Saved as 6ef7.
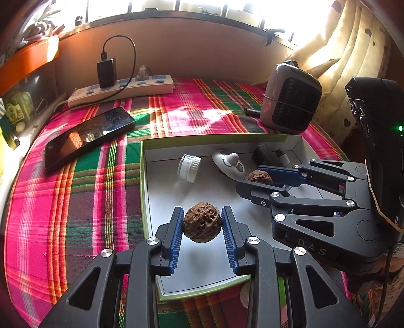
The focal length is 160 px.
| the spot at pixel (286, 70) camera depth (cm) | 19.0 |
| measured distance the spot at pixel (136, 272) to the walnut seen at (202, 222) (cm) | 6.0 |
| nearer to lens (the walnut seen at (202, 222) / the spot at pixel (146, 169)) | walnut seen at (202, 222) |
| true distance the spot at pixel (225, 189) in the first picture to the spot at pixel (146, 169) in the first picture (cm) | 9.1 |
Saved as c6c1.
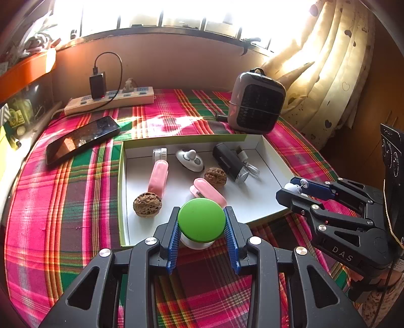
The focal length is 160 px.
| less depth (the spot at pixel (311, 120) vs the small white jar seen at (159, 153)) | small white jar seen at (159, 153) |
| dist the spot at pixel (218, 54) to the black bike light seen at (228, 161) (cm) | 44.1 |
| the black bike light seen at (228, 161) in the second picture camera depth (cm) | 22.0 |
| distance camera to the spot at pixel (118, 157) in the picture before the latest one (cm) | 17.6 |
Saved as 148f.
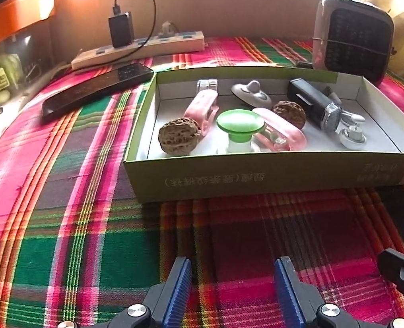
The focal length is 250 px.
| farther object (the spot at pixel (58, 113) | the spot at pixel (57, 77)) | spot at pixel (57, 77) |
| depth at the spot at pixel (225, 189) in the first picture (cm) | 17.0 |
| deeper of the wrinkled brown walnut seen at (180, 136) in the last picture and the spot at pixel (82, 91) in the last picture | spot at pixel (82, 91) in the last picture |
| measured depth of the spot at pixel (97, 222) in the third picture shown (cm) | 15.0 |
